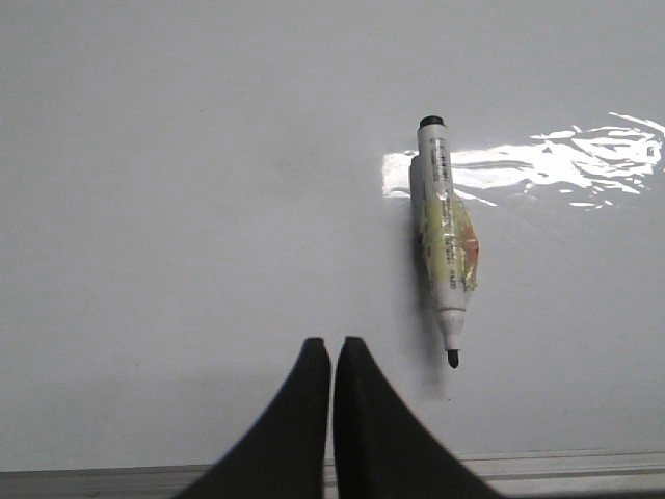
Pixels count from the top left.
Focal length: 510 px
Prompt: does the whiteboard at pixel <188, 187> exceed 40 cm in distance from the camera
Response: No

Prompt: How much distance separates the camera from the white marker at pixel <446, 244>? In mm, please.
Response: 250 mm

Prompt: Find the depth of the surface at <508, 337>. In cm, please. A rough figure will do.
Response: 26 cm

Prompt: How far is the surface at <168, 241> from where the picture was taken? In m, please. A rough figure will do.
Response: 0.28 m

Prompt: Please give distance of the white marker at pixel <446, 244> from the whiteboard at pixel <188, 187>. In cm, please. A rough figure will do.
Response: 15 cm

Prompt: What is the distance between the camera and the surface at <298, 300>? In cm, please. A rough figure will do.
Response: 27 cm

